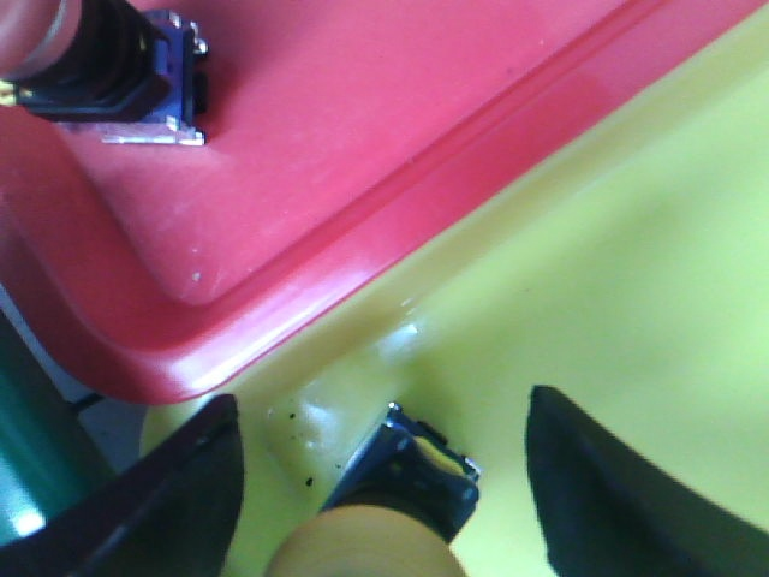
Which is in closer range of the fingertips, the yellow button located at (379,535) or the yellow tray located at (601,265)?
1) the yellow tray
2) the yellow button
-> 2)
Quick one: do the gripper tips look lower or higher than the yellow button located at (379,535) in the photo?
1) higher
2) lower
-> 1)
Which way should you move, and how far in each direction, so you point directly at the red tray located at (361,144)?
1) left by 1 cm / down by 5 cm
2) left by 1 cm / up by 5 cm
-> 2)
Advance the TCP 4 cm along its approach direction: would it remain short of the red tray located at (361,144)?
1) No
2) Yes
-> 2)
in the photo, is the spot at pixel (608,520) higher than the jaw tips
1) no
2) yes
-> 1)
